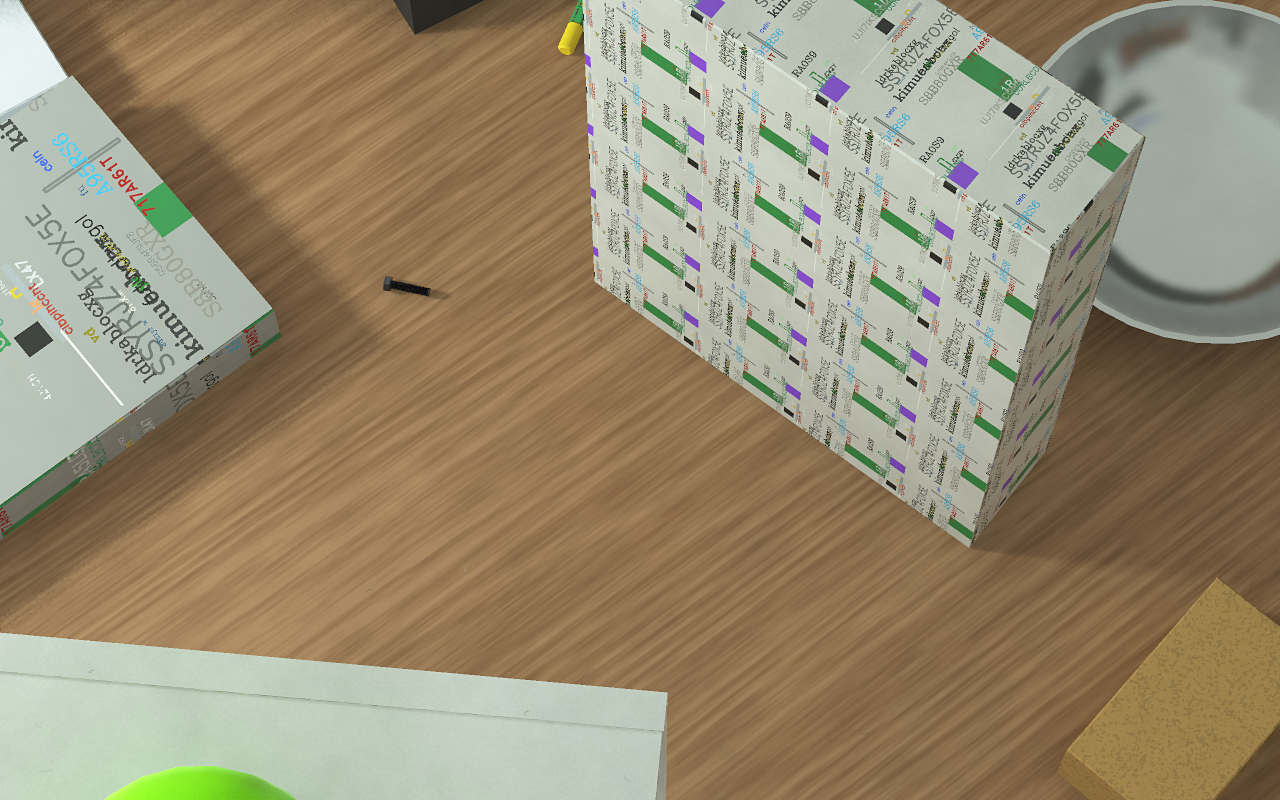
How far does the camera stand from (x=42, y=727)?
88.3cm

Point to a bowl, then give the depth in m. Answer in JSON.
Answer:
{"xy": [1191, 165], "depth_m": 1.316}

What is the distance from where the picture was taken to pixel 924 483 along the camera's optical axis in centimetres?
122.5

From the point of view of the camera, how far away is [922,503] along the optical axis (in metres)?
1.24

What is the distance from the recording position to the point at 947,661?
1.23 m

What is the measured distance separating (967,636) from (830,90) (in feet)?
1.00

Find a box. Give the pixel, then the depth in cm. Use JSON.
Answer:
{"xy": [858, 224], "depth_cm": 107.4}

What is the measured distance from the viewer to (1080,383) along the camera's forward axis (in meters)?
1.28

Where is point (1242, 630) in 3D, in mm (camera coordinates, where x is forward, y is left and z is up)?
(1198, -244, -93)

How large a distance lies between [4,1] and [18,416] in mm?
208

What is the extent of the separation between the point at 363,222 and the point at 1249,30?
0.40 m

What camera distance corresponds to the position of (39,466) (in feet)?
4.05

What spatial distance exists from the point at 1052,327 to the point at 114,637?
0.42 m

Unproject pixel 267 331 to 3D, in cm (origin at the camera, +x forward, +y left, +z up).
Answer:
(127.6, 16.0, 2.9)

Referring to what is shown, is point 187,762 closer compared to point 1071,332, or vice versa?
point 187,762

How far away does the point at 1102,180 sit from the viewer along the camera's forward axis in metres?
1.00

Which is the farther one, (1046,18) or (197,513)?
(1046,18)

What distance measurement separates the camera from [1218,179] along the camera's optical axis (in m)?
1.31
